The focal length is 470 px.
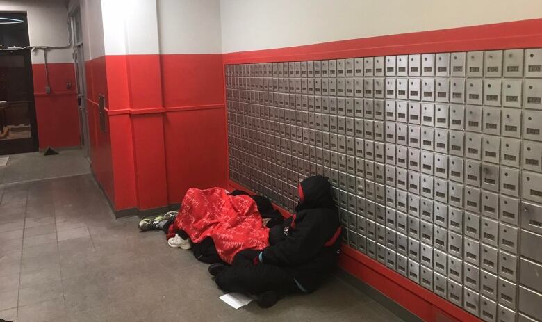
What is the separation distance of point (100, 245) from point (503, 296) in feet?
9.49

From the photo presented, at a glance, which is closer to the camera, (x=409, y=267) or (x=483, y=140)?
(x=483, y=140)

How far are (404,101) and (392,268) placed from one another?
35.1 inches

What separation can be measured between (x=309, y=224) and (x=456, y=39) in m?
1.29

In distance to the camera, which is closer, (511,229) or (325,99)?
(511,229)

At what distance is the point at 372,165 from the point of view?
256 centimetres

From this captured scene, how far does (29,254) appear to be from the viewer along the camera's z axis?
354cm

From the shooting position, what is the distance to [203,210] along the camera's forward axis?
11.8 feet

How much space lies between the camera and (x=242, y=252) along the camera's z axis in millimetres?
2959

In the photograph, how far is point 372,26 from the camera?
2469 millimetres

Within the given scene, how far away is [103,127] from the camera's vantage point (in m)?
4.59

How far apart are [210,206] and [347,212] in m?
1.27

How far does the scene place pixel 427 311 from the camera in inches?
91.2

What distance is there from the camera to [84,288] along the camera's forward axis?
9.76 feet

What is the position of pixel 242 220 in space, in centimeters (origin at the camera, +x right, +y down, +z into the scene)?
(-22, 45, 355)

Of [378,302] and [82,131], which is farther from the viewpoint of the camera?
[82,131]

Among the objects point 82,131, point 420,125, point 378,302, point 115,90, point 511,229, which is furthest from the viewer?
point 82,131

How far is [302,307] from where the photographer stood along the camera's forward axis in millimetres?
2658

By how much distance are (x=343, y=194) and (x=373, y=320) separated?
0.74 m

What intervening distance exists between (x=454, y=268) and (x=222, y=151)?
115 inches

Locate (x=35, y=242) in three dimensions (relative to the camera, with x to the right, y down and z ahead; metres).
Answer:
(-1.91, 0.66, 3.78)

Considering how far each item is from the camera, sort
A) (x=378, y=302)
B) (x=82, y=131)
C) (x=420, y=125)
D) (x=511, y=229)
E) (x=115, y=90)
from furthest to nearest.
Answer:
1. (x=82, y=131)
2. (x=115, y=90)
3. (x=378, y=302)
4. (x=420, y=125)
5. (x=511, y=229)

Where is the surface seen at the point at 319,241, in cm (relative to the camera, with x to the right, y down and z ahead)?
(28, 47, 273)
